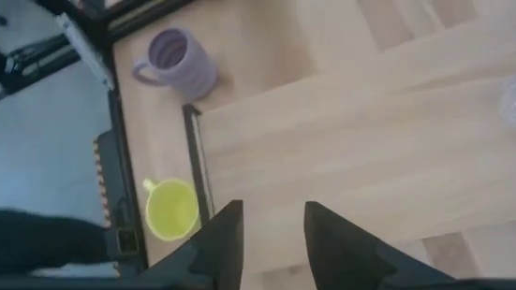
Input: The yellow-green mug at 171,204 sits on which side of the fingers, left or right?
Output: left
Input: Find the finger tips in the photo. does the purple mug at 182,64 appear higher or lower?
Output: higher
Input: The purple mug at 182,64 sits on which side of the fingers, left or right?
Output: left
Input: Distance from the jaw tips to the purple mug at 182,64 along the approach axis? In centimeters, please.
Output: approx. 39.2 cm
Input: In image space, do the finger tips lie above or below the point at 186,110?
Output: below
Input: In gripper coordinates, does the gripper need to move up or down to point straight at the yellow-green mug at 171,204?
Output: down
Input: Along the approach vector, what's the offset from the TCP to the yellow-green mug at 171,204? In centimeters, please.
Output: approx. 32.2 cm
